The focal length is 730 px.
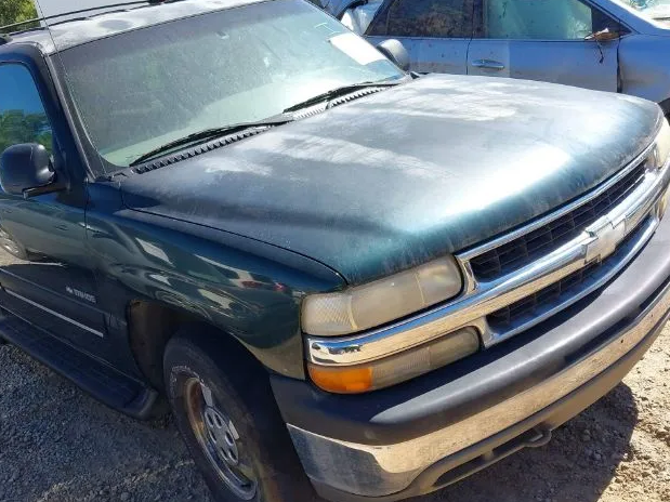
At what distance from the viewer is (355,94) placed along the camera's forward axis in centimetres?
349

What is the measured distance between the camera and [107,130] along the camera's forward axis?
9.92ft

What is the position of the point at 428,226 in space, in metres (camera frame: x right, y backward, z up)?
(0.28, -2.20, 0.07)

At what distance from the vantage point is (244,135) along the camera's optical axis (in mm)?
3078

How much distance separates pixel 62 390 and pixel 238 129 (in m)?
2.20

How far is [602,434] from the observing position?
3100mm

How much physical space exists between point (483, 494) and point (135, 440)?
5.71 ft

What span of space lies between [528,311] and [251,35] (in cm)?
203

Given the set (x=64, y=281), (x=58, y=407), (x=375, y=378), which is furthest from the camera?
(x=58, y=407)

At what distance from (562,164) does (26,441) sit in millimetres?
3022

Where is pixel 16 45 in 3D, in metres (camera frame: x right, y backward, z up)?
(-1.53, -3.41, 0.99)

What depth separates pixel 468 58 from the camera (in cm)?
605

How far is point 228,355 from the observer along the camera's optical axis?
2.49m

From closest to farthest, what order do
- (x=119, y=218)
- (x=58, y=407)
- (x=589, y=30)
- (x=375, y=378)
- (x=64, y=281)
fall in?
(x=375, y=378) → (x=119, y=218) → (x=64, y=281) → (x=58, y=407) → (x=589, y=30)

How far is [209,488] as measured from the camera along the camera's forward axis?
9.68 ft

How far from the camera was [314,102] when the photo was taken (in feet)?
11.0

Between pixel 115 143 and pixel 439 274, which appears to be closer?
pixel 439 274

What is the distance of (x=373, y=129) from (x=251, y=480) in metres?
1.43

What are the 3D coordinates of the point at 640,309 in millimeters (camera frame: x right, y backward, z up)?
(1043, -2574, -202)

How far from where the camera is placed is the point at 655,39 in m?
5.06

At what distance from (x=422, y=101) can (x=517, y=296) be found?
1273 millimetres

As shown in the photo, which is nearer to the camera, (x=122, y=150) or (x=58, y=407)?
(x=122, y=150)

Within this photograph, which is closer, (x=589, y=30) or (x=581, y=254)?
(x=581, y=254)
